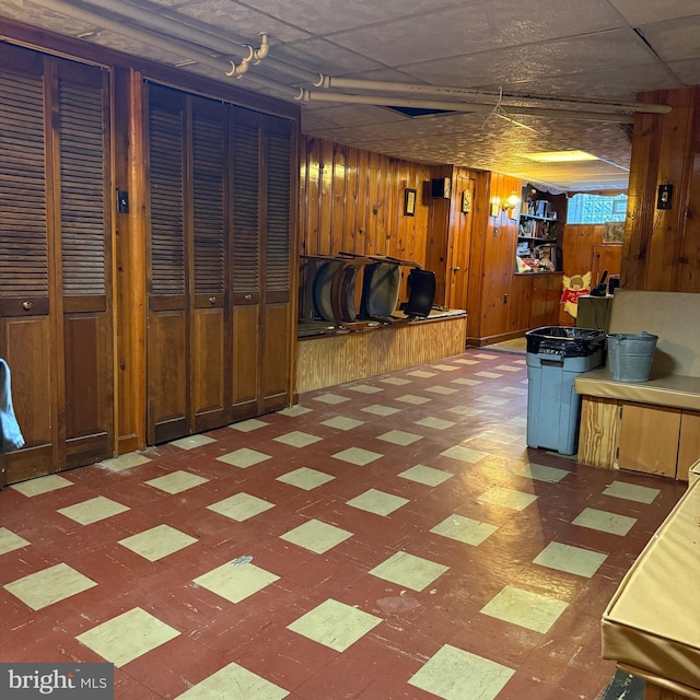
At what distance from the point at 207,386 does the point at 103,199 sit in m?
1.48

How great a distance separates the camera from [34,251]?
348 cm

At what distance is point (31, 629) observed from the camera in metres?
2.21

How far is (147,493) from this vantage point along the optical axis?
11.3 ft

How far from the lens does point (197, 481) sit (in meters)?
3.64

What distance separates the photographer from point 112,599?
2.41 meters

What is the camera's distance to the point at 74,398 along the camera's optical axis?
12.4 feet

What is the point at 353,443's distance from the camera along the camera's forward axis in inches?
175

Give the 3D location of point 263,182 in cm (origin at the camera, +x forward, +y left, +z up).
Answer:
(479, 66, 128)

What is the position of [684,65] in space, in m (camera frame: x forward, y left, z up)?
(3.74, -1.98, 1.69)

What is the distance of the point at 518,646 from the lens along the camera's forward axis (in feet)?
7.17

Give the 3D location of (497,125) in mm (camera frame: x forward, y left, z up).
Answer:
(5520, -1290, 1971)

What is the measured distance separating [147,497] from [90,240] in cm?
155

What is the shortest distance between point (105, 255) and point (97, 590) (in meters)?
2.08

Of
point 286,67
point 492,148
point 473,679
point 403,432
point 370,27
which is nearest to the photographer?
point 473,679

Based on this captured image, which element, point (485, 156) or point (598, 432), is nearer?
point (598, 432)

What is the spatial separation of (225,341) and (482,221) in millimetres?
5258

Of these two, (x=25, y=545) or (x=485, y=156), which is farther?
(x=485, y=156)

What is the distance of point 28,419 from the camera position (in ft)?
11.7

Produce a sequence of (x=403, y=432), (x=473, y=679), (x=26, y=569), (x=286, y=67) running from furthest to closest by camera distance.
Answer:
(x=403, y=432), (x=286, y=67), (x=26, y=569), (x=473, y=679)

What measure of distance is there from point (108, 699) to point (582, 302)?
568 cm

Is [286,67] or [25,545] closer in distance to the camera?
[25,545]

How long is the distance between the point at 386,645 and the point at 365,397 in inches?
148
